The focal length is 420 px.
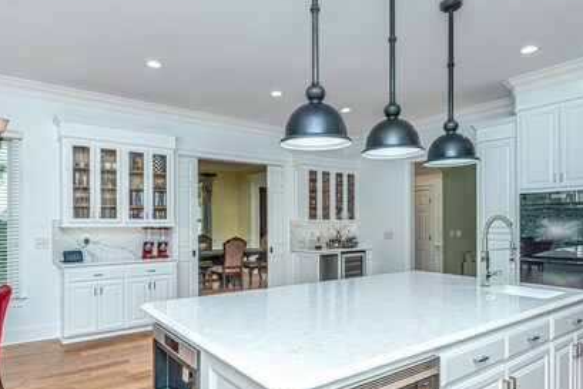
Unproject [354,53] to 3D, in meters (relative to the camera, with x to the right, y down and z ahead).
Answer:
(0.55, -1.22, 3.84)

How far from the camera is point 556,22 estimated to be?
3227 millimetres

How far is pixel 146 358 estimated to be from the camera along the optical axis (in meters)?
3.90

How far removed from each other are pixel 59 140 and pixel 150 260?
164 centimetres

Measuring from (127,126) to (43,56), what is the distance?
146 cm

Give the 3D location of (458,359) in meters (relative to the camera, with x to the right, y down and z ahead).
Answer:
(0.68, 0.68, 1.65)

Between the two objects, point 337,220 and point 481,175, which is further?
point 337,220

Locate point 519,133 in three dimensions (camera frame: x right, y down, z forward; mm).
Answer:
(2290, -596, 4299)

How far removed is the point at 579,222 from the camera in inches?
150

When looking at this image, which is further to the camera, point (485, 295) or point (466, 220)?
point (466, 220)

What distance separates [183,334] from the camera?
1.68 metres

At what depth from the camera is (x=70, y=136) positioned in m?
4.65

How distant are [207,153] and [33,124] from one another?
2.03 metres

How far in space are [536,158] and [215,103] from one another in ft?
11.8

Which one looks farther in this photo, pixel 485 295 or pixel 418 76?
pixel 418 76

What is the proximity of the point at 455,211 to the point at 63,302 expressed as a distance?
6.14 m

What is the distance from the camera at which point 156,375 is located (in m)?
2.03

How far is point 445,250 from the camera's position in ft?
24.6

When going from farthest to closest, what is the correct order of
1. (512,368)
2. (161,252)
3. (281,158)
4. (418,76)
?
(281,158) → (161,252) → (418,76) → (512,368)

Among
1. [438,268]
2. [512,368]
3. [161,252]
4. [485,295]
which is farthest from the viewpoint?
[438,268]

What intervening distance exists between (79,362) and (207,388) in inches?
115

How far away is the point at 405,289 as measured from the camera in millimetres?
2666

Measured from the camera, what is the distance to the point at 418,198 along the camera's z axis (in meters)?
8.82
